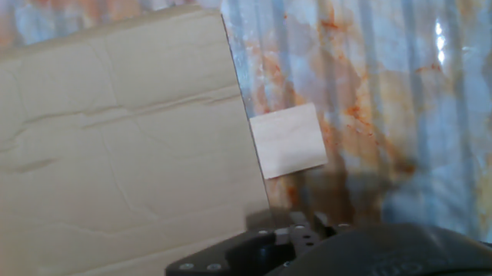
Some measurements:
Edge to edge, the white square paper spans 6 cm.
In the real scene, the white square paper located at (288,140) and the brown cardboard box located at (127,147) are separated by 17 cm, point to point.
